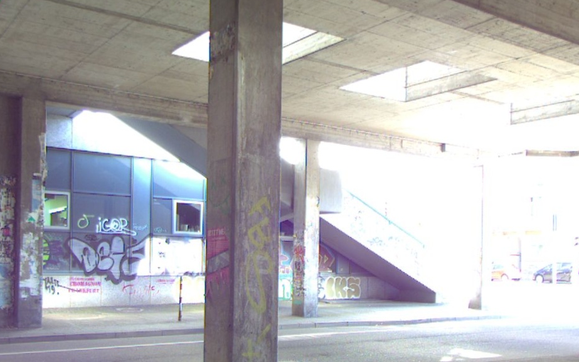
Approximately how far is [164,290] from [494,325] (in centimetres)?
884

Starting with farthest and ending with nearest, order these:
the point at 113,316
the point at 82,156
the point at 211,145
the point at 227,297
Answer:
the point at 82,156 > the point at 113,316 > the point at 211,145 > the point at 227,297

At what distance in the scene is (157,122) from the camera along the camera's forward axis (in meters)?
14.9

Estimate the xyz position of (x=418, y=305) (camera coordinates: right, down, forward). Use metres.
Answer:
(3.84, 3.61, 18.74)

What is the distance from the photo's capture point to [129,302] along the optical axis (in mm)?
16364

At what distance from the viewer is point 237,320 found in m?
5.17

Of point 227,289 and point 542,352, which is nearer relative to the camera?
point 227,289

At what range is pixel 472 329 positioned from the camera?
1312 cm

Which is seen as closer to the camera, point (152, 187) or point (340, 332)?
point (340, 332)

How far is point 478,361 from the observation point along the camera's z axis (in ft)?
27.0

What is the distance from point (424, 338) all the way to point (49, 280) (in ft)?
31.7

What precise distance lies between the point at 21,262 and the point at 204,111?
25.8 feet

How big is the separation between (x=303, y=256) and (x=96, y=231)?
18.5ft

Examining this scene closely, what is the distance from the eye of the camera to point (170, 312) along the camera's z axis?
571 inches

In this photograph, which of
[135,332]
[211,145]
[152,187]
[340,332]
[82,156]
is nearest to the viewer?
[211,145]

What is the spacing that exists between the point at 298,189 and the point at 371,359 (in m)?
7.87

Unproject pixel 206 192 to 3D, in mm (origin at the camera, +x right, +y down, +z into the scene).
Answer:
(-742, 95, 5448)

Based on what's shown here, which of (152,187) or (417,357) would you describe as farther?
(152,187)

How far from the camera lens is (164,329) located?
12.2 meters

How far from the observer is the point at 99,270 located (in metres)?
16.2

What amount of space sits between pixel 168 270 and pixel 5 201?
6.45 metres

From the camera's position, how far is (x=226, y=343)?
5.09 m

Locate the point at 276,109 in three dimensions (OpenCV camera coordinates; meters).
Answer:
(-0.12, -0.60, 5.60)
